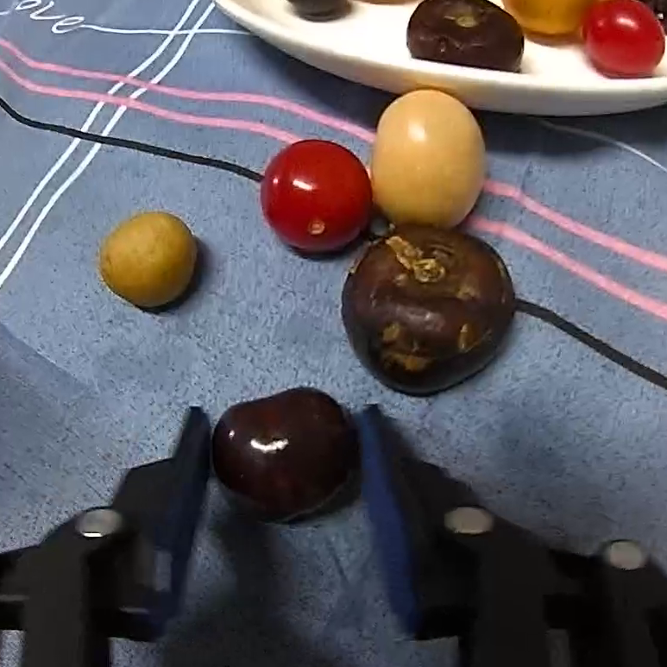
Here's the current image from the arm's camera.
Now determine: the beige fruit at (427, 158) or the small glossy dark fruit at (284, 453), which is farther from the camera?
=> beige fruit
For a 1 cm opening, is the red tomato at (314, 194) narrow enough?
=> No.
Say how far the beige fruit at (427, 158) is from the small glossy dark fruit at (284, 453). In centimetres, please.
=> 7.9
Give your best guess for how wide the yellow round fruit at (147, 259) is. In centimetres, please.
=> 2.8
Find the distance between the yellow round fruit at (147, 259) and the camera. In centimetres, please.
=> 14.2
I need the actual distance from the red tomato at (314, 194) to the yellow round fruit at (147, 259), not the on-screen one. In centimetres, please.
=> 4.8
